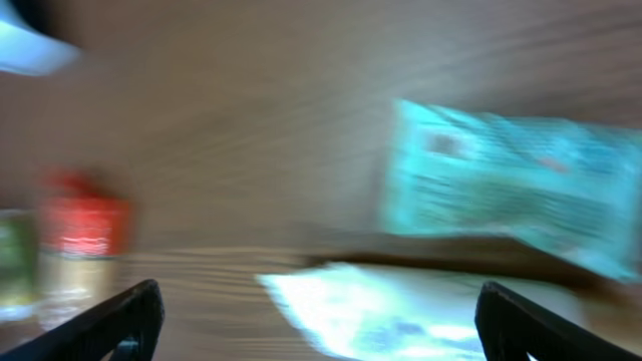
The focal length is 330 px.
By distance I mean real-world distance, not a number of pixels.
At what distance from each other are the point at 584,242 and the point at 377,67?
17.0 centimetres

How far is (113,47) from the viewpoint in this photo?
313 millimetres

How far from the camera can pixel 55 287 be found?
37.4 cm

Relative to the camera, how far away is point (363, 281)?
0.232 metres

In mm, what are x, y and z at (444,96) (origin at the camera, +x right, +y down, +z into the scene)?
(83, -54, 213)

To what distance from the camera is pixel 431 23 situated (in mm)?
209

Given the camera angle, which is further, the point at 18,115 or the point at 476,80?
the point at 18,115

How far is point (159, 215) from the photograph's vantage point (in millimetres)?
326

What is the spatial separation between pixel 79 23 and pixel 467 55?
0.364 meters

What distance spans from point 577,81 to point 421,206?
11.6cm

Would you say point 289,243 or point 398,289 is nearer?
point 398,289

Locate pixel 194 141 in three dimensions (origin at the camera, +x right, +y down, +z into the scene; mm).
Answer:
(-113, -34, 295)

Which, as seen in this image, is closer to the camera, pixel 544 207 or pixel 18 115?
pixel 544 207

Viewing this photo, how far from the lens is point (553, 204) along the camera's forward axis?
0.656 ft

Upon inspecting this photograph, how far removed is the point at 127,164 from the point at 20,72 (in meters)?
0.188

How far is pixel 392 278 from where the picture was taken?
0.747 feet

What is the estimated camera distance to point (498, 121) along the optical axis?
8.04 inches

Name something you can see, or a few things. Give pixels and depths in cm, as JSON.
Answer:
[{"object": "tube", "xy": [401, 311], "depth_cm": 22.1}, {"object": "teal packet", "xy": [512, 186], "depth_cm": 20.7}]
